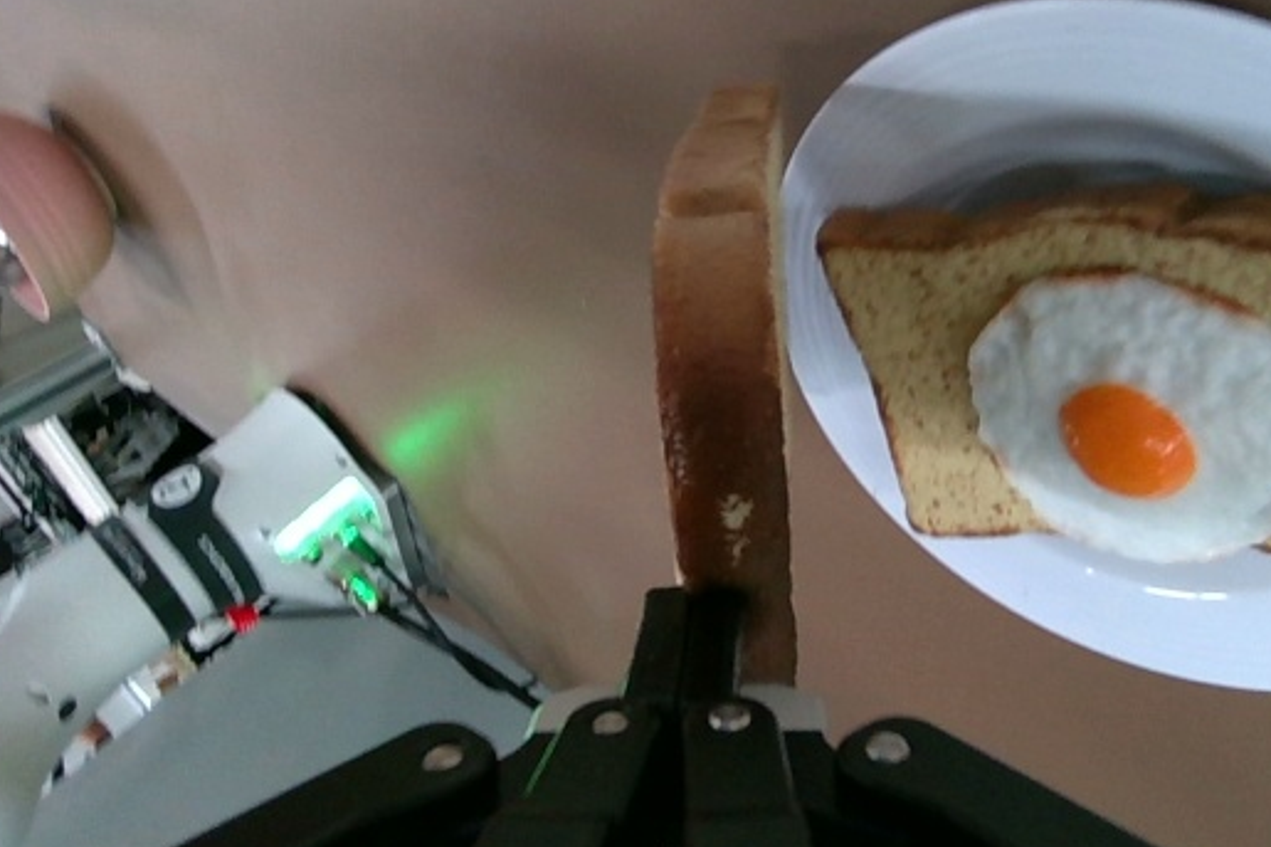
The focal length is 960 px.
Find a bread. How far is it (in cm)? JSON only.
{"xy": [716, 230], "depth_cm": 14.8}
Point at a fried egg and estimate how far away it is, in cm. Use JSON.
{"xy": [1151, 416], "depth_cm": 23.7}
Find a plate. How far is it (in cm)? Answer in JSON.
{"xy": [1008, 100], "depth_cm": 23.9}
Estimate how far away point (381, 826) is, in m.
0.098
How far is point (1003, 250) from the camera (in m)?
0.248
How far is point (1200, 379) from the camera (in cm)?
22.7
